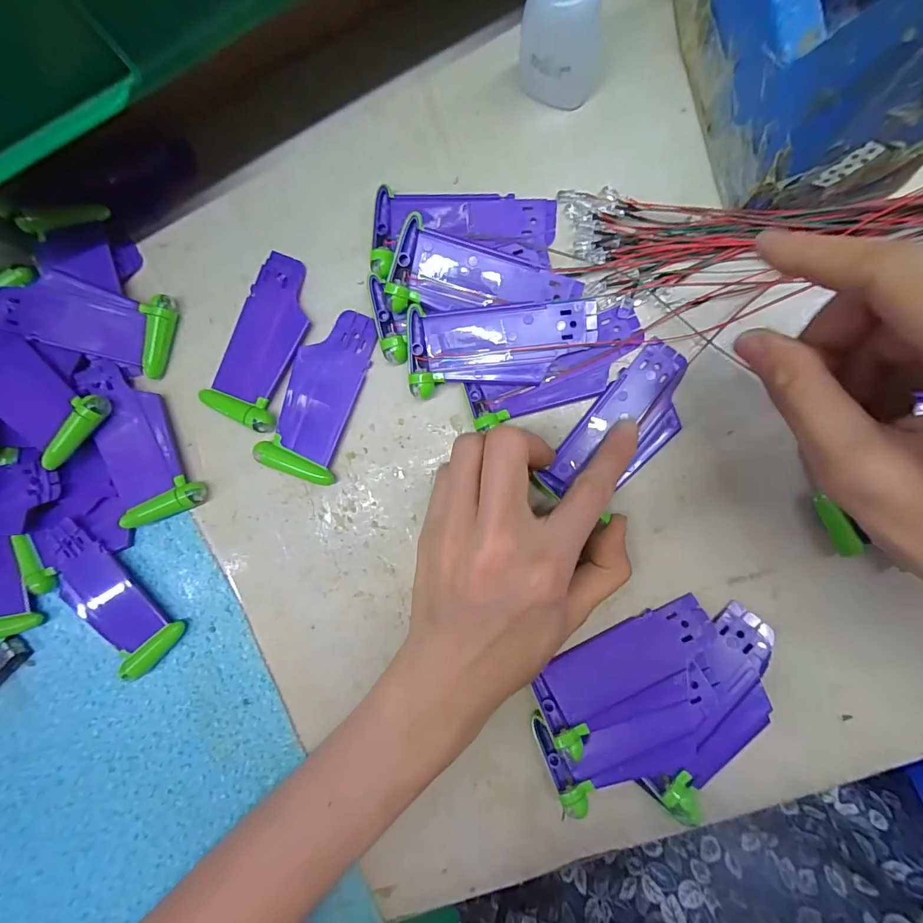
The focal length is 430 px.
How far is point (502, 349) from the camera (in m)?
0.208
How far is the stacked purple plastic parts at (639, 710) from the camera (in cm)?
20.3
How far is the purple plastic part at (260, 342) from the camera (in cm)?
22.9
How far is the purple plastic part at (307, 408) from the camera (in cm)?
22.8
